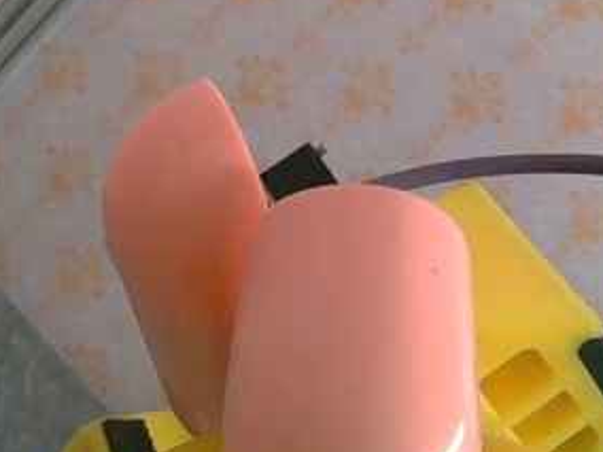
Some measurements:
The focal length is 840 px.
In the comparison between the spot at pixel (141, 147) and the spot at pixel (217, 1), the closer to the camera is the spot at pixel (141, 147).
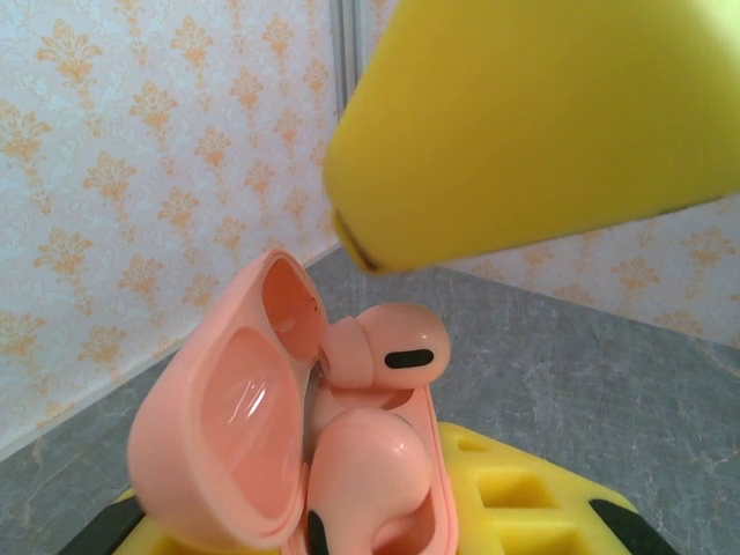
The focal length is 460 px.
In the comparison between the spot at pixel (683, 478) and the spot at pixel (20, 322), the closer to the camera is the spot at pixel (683, 478).
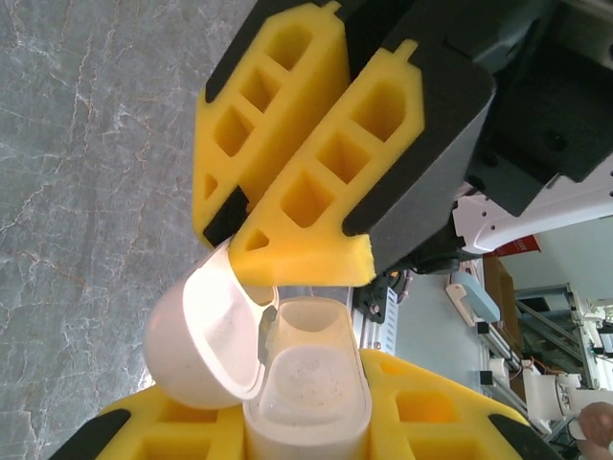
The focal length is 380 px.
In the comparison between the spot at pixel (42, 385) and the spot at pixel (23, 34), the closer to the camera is the spot at pixel (42, 385).
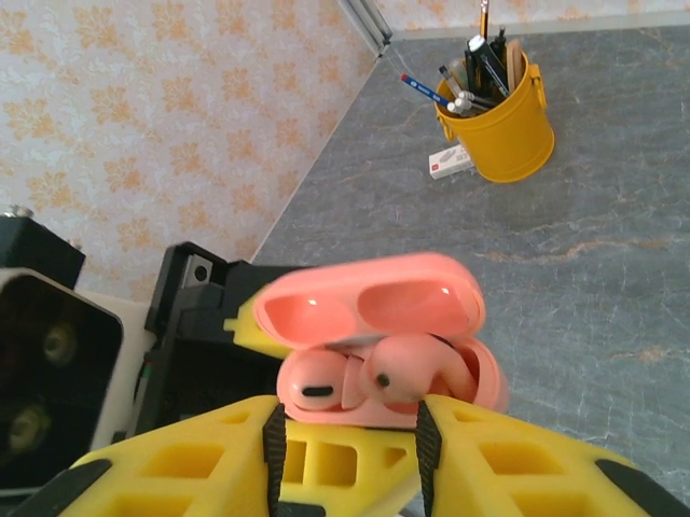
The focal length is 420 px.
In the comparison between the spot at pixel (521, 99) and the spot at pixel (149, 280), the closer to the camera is the spot at pixel (521, 99).
